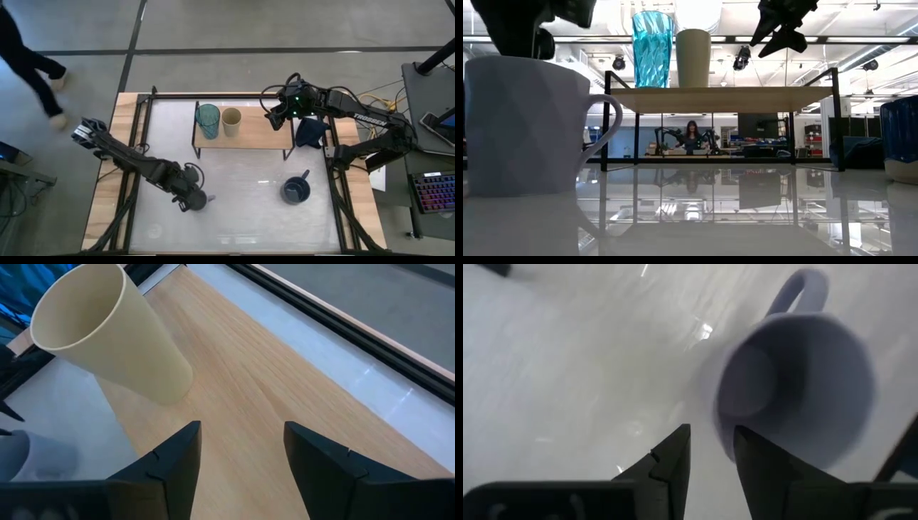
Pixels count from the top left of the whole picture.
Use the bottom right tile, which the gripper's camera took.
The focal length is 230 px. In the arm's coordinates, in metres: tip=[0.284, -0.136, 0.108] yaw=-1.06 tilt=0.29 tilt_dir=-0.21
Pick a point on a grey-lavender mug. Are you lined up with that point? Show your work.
Grey-lavender mug: pixel (797, 385)
Going straight down, the gripper lands at: (680, 399)
Gap right in the picture ≈ 0.093 m
Gap up in the picture ≈ 0.015 m
Picture right, in the arm's axes = (cos(yaw), sin(yaw)) = (cos(-1.06), sin(-1.06)) = (0.489, -0.872)
Picture up, in the arm's axes = (-sin(yaw), cos(yaw)) = (0.872, 0.489)
Move = gap right × picture right + gap up × picture up = 0.093 × (0.489, -0.872) + 0.015 × (0.872, 0.489) = (0.059, -0.074) m
New position = tip + move = (0.284, -0.136) + (0.059, -0.074) = (0.343, -0.210) m
Length of the move = √(0.059² + (-0.074)²) = 0.095 m
Lined up (within 0.02 m)? 0.095 ≥ 0.02, so no
